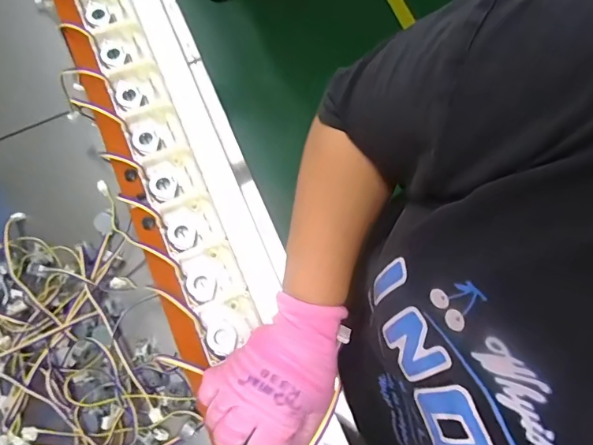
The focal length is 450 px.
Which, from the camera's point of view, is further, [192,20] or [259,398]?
[192,20]

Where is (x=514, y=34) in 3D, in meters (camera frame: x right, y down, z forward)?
(0.092, -0.080, 0.190)

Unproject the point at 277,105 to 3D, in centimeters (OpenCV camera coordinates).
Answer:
(-7.1, -44.5, 169.7)

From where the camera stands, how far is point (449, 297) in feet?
0.780

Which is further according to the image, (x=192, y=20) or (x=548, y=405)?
(x=192, y=20)

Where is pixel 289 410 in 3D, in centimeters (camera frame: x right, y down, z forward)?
(-0.5, 12.8, 30.3)

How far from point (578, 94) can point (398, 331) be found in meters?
0.161

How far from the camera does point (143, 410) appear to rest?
48.6 centimetres

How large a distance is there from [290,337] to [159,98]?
272 mm

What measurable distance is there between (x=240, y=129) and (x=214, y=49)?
0.290 metres

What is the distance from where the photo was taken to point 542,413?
213 millimetres

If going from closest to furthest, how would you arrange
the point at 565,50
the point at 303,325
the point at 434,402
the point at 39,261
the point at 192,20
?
1. the point at 565,50
2. the point at 434,402
3. the point at 303,325
4. the point at 39,261
5. the point at 192,20

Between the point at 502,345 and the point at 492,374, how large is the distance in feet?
0.060

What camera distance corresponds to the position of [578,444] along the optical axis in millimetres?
202

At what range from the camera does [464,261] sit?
225mm

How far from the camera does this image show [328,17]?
1639mm

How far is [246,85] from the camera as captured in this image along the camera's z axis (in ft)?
5.414

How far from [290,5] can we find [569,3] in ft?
5.229

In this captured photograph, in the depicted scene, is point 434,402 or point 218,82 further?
point 218,82

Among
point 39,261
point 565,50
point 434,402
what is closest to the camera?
point 565,50

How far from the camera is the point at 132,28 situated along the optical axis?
0.462 metres

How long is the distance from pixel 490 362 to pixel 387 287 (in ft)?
0.245

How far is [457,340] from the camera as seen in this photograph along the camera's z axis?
0.779 feet
